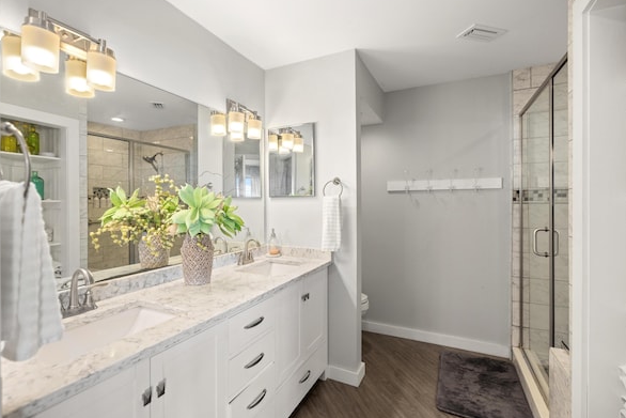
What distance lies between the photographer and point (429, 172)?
299cm

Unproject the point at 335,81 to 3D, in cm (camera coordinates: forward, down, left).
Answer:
(233, -100, -18)

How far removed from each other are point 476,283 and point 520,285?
338mm

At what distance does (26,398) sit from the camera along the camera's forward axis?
695 mm

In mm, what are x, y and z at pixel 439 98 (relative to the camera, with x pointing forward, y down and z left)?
(2946, -1087, -1249)

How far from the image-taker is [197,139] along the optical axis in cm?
197

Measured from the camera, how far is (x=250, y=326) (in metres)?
1.44

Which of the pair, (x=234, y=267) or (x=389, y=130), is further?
(x=389, y=130)

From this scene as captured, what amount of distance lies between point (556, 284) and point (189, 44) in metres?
2.82

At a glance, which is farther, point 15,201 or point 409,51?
point 409,51

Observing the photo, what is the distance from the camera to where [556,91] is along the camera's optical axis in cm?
190

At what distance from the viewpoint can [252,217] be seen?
8.14ft

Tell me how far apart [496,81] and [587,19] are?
171cm

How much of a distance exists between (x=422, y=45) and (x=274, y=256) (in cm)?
200

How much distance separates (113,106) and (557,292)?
2819 mm

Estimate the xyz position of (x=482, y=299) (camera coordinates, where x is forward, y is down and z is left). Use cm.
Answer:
(278, 85, -159)

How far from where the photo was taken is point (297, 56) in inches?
93.5

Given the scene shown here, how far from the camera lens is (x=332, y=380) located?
2.30 m

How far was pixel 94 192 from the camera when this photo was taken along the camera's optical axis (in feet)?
4.62

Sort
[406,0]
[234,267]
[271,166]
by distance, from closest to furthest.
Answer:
[406,0], [234,267], [271,166]

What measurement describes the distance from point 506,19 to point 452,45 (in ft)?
1.20

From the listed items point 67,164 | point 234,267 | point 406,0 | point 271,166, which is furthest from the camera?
point 271,166

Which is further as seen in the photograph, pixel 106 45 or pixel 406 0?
pixel 406 0
